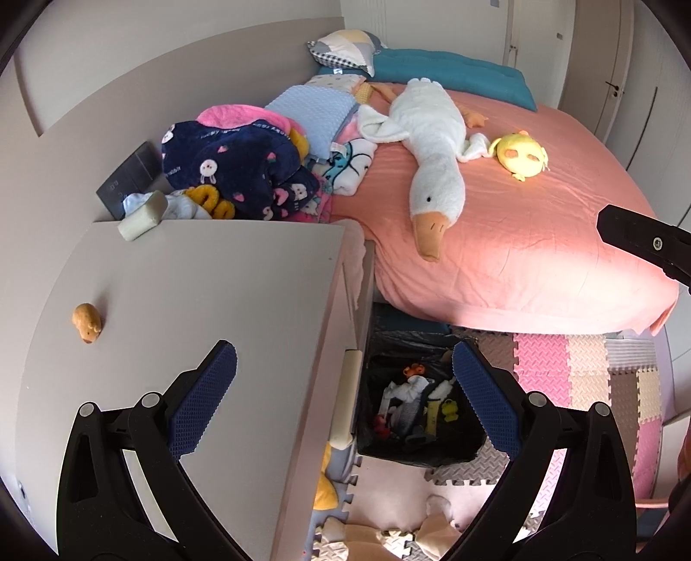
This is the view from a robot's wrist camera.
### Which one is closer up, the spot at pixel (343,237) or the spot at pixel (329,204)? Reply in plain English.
In the comparison between the spot at pixel (343,237) and the spot at pixel (329,204), the closer to the camera is the spot at pixel (343,237).

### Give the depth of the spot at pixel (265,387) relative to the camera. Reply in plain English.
The camera's distance to the spot at pixel (265,387) comes out to 16.9 cm.

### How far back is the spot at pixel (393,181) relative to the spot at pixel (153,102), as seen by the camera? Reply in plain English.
The distance from the camera to the spot at pixel (393,181) exceeds that to the spot at pixel (153,102) by 31.2 cm.

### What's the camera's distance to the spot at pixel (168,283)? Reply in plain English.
The camera sees the spot at pixel (168,283) at a depth of 22.5 cm.

